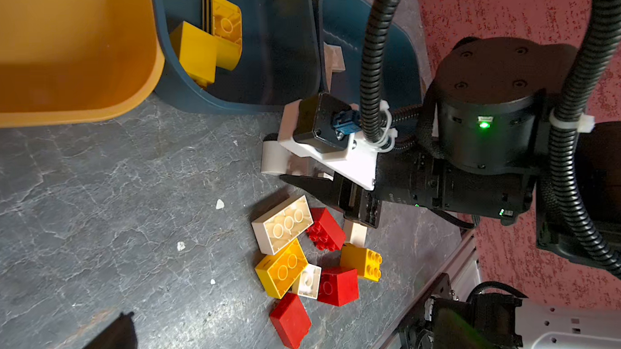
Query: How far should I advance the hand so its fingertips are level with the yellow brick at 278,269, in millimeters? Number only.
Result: 158
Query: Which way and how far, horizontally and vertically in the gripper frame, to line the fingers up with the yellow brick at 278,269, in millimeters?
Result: 5 left and 138 down
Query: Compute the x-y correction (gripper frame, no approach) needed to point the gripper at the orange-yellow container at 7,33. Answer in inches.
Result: 6.8 left and 2.6 up
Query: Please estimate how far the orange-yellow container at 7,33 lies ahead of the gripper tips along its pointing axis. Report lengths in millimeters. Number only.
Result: 145
